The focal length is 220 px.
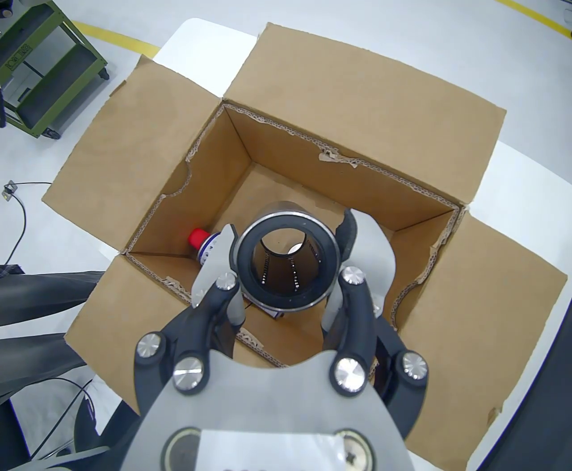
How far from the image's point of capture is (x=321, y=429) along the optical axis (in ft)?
0.157

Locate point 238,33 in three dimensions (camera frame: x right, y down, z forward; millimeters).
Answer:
(-92, -459, 465)

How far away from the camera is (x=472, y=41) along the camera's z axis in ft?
3.607

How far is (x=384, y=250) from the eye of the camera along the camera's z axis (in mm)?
94

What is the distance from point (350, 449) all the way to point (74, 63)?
1.875 metres

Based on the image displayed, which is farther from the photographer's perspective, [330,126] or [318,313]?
[318,313]

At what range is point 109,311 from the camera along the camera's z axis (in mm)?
234

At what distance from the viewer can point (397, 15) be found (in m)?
1.196

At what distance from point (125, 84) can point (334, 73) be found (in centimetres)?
26.0

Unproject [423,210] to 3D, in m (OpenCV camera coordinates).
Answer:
(0.174, -0.024, 0.248)

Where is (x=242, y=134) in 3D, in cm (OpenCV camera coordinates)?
(-5.5, -14.5, 31.7)

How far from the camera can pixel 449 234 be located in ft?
0.689

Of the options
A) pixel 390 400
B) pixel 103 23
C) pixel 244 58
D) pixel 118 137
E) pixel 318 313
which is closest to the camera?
pixel 390 400

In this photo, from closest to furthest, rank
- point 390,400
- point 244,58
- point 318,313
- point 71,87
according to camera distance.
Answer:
point 390,400
point 318,313
point 244,58
point 71,87

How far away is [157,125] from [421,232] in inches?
13.88

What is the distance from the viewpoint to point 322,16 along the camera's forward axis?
1.252m

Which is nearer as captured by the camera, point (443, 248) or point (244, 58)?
point (443, 248)

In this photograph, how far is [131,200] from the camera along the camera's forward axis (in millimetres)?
252

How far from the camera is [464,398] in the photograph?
7.14 inches

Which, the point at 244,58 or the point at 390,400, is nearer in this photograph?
the point at 390,400

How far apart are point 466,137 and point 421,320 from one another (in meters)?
0.193

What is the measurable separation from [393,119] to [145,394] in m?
0.286

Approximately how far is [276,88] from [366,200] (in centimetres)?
19.2
